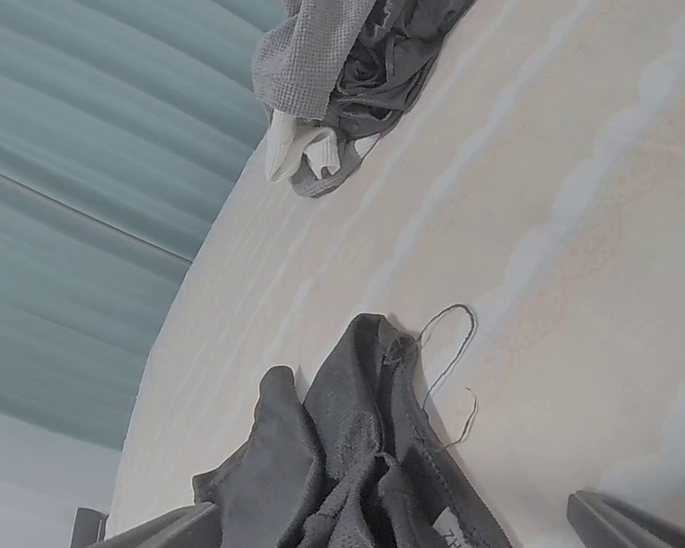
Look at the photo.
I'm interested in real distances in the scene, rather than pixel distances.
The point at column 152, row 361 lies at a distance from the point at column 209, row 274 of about 697 millimeters.
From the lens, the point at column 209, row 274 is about 818 millimeters away.
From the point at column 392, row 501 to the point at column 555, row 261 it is 96 millimeters.
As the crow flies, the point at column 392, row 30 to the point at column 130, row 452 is 1101 millimeters.
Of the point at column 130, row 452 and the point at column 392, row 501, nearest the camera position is the point at column 392, row 501.
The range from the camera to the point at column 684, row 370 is 67 millimeters.
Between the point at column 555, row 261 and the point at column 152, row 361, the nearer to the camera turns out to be the point at column 555, row 261.
